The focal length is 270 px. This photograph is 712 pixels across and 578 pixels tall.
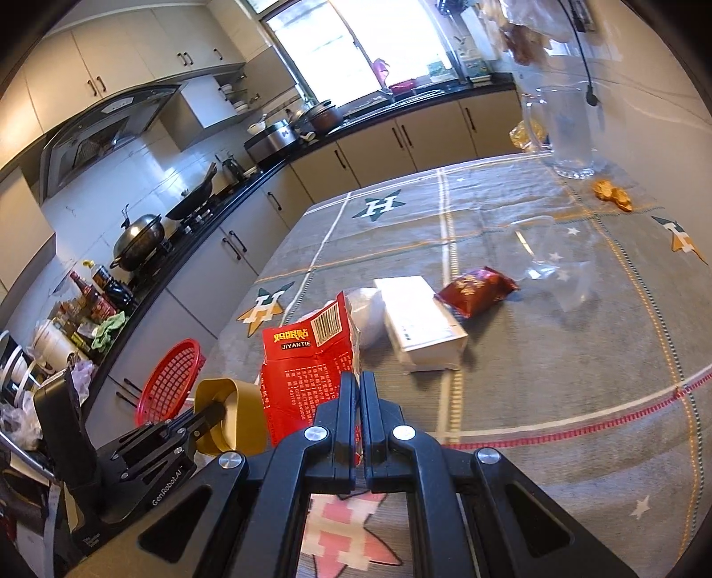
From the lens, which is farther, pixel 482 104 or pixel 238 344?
pixel 482 104

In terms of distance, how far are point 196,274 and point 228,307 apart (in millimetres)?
207

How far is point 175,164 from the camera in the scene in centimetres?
135.9

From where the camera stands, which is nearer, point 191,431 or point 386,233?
point 191,431

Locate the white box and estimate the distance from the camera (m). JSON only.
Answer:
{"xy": [423, 324], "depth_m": 0.212}

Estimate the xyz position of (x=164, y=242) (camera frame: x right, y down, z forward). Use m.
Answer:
(-0.897, -0.313, 1.066)

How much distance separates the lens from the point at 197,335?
945 mm

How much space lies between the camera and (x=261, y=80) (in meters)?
1.522

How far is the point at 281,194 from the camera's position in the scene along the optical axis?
148.3 centimetres

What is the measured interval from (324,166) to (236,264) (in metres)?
0.859

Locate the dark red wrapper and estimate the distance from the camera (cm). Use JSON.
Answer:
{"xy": [474, 289], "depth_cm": 21.2}

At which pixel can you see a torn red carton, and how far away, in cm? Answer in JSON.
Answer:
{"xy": [307, 378], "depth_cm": 15.2}

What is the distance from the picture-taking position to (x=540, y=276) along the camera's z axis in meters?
0.222

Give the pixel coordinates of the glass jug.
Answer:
(568, 129)

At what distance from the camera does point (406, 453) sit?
0.072 meters

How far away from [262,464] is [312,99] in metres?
2.339

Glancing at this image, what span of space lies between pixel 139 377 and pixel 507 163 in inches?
46.21

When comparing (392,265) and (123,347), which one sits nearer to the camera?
(392,265)

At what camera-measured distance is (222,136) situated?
1693 millimetres

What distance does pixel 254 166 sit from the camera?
1.762m

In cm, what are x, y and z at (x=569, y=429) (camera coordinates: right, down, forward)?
(14.9, 8.4, 12.6)
